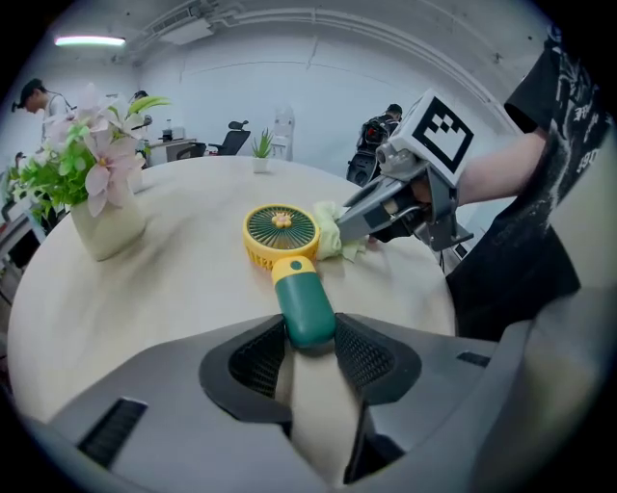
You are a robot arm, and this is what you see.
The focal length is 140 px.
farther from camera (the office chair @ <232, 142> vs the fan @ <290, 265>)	The office chair
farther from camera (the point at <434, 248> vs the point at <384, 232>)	The point at <384, 232>
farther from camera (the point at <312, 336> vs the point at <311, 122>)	The point at <311, 122>
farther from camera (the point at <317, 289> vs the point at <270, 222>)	The point at <270, 222>
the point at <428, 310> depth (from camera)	14.7 cm
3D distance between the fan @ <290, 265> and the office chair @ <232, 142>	246.8 cm
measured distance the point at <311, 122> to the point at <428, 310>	282.4 cm
